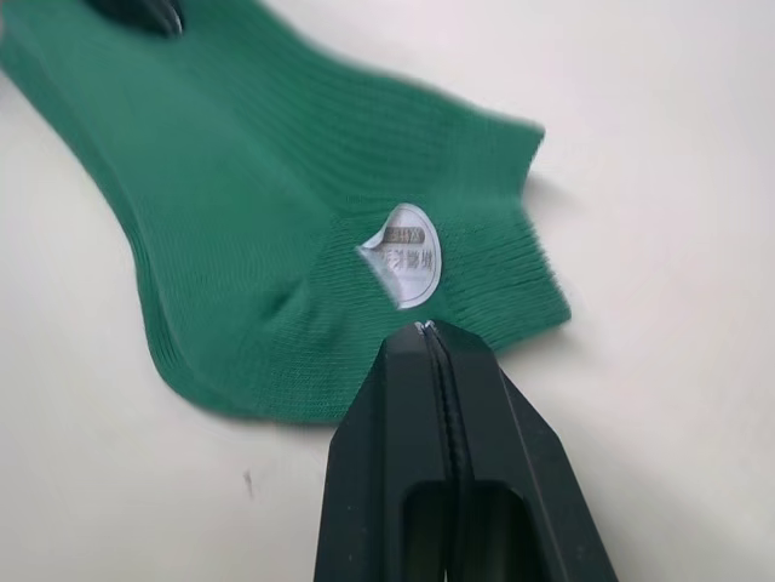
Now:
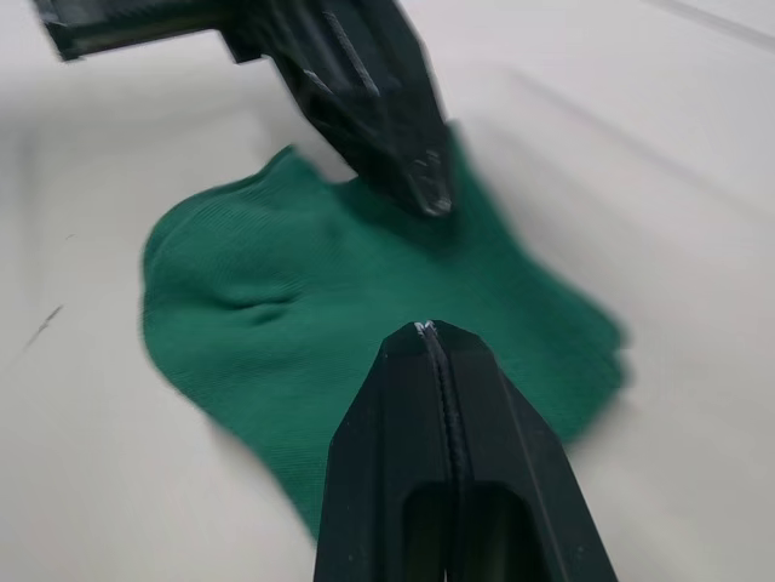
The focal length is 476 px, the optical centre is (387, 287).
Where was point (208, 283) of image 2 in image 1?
moved
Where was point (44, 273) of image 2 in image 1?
out of view
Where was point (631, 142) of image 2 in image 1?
out of view
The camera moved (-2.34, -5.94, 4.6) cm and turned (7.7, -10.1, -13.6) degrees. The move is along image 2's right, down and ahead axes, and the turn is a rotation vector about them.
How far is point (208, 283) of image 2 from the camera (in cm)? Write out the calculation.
In image 1: it moved, so can't triangulate
Depth by eye ≈ 12.0 cm
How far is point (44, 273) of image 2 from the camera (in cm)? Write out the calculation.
In image 1: out of view, so can't triangulate
Depth by eye ≈ 15.4 cm
